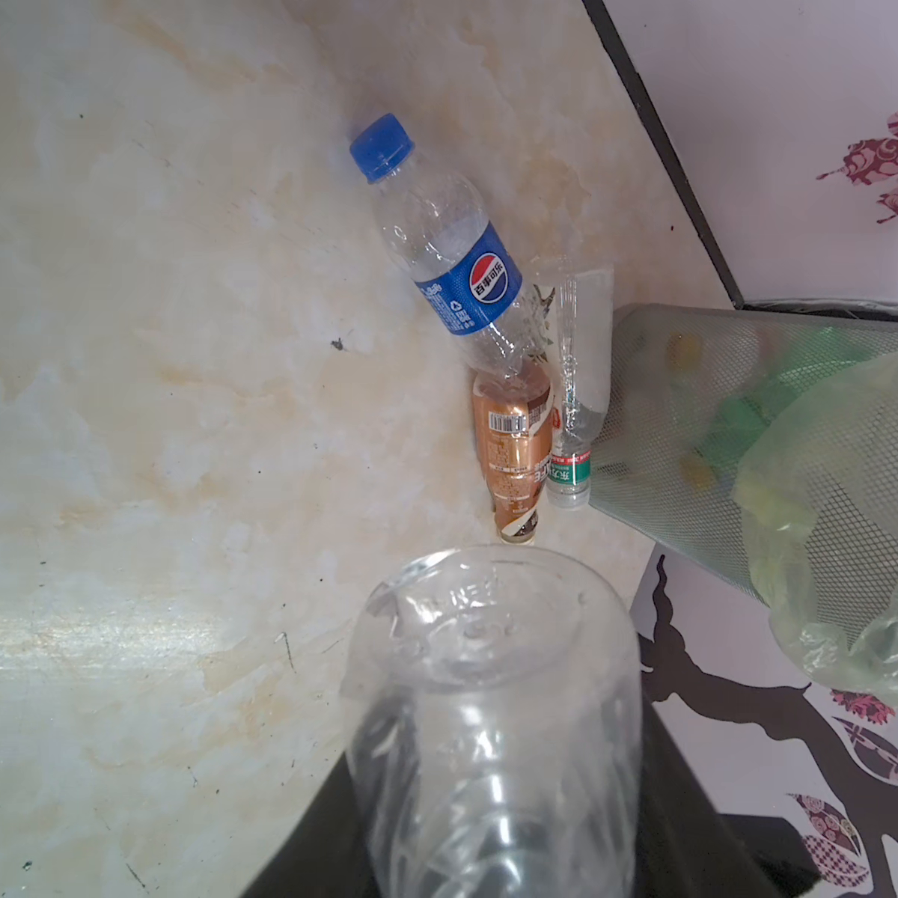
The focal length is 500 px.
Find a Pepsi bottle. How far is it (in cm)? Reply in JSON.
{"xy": [433, 219], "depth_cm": 28.3}
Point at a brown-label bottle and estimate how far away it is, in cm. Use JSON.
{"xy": [508, 400], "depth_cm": 34.3}
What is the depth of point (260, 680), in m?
0.323
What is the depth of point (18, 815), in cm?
24.6
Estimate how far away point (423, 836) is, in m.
0.076
